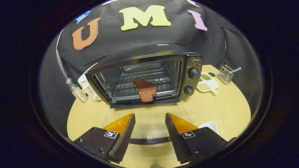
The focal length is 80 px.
the food at 145,89 to the toaster oven at 149,77 straight line = 13 cm.
nearer item, the toaster oven at 149,77 vs the food at 145,89 = The food.
point 168,105 distance to camera = 26 cm.
point 147,89 distance from viewpoint = 24 cm.
point 168,105 / point 149,128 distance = 12 cm.
point 187,80 distance from viewpoint = 20 cm.
